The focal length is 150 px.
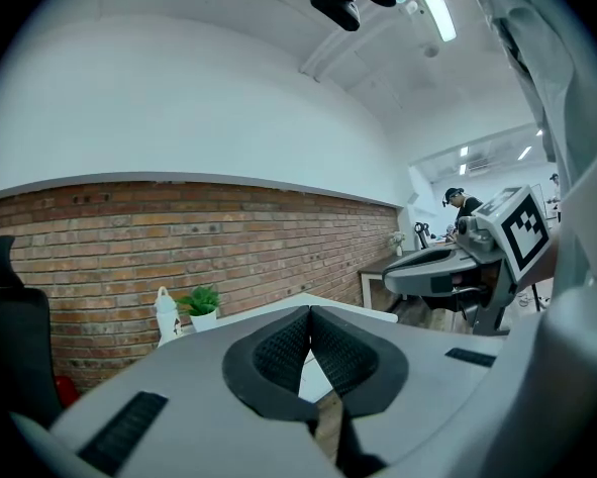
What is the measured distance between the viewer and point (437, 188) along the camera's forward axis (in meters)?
3.935

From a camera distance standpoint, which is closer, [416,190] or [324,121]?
[324,121]

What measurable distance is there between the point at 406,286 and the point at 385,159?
2.667m

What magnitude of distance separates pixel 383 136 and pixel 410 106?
109.6 centimetres

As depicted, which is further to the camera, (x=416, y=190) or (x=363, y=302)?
(x=416, y=190)

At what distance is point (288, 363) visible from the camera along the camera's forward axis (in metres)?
0.074

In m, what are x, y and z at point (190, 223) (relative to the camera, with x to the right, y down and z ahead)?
(-0.536, -0.070, 0.675)

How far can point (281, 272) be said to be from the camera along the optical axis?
0.941 meters

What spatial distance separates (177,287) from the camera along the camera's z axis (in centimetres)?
60.4

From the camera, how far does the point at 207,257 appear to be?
0.706 metres

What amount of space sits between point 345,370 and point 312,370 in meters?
0.446

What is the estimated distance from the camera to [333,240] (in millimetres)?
1269

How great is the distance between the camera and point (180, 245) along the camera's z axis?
63.7 centimetres

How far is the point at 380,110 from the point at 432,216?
3.977 meters

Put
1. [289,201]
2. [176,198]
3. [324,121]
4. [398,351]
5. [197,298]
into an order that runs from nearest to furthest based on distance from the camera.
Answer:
[398,351]
[197,298]
[176,198]
[289,201]
[324,121]

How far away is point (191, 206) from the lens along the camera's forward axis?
68.1cm

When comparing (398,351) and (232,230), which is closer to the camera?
(398,351)

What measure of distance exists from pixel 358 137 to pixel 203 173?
178.8 cm

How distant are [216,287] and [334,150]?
137.2 centimetres

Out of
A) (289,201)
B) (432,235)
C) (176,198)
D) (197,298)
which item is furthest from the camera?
(432,235)

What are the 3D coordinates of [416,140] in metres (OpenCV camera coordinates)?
(2.270, -1.894, 2.130)

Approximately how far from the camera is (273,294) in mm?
887

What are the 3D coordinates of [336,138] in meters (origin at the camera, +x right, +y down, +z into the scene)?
(0.360, -0.965, 1.270)
